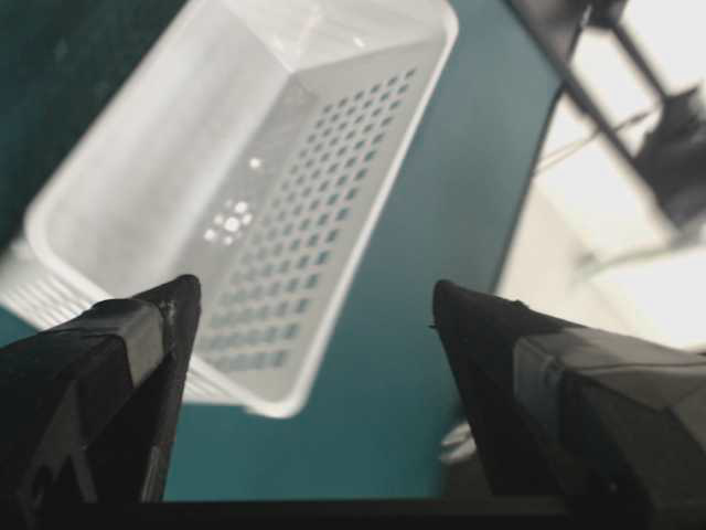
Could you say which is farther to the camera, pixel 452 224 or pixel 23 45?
pixel 452 224

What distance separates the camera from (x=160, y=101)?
452 millimetres

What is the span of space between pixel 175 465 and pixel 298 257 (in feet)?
0.462

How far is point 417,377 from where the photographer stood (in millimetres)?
548

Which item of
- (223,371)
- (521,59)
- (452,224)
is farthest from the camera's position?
(521,59)

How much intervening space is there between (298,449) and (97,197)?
20.6cm

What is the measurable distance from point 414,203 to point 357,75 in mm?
125

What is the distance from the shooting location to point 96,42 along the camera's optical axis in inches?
16.97

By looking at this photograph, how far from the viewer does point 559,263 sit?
1617 mm

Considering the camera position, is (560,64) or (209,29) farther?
(560,64)

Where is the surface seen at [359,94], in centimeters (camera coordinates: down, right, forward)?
(-11.8, 1.3, 49.8)

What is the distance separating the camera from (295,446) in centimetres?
46.3

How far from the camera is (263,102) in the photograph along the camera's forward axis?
1.666ft

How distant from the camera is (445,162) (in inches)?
24.62

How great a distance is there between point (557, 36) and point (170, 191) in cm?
52.0

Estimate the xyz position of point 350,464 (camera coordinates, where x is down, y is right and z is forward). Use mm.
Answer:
(142, 7, 489)

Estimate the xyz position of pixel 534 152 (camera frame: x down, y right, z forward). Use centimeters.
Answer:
(-11.1, 20.0, 72.4)

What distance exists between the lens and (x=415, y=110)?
430 mm

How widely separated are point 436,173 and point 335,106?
0.140 meters

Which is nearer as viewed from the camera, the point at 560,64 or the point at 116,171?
the point at 116,171

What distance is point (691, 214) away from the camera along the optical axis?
79.4 cm

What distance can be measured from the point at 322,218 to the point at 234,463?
161 millimetres

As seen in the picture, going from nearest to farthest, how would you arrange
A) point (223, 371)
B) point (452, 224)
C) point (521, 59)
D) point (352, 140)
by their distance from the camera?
point (223, 371) < point (352, 140) < point (452, 224) < point (521, 59)
